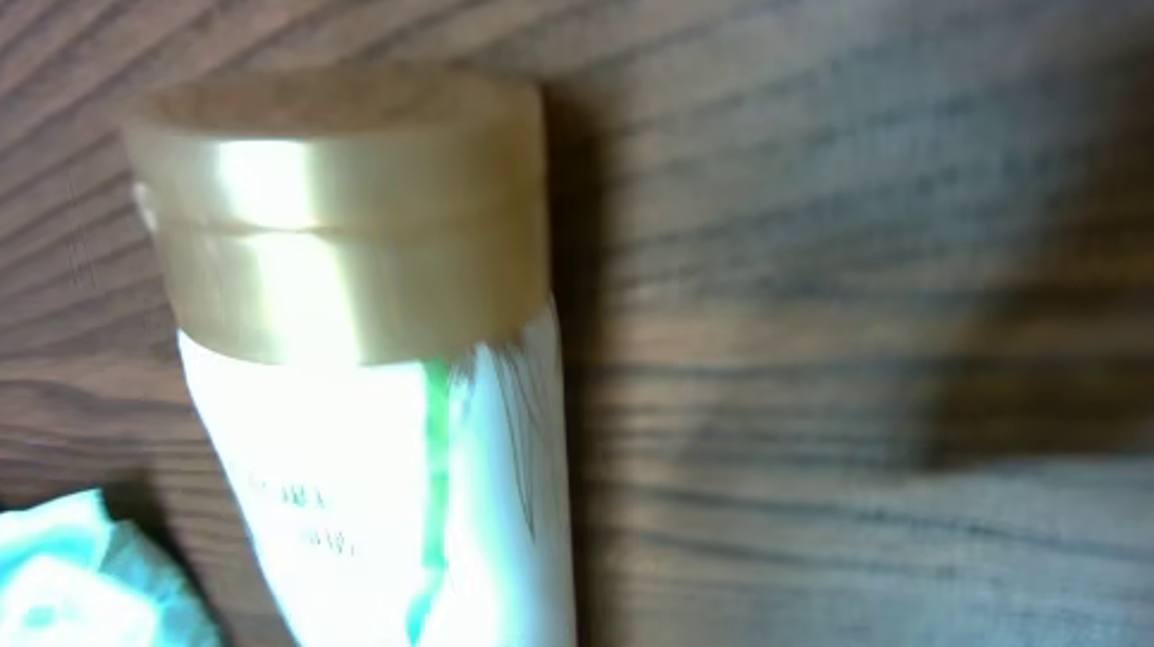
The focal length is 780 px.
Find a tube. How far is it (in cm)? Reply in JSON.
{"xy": [340, 182], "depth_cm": 8.1}
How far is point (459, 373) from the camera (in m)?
0.095
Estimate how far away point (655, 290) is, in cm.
11.7
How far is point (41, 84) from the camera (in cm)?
15.5
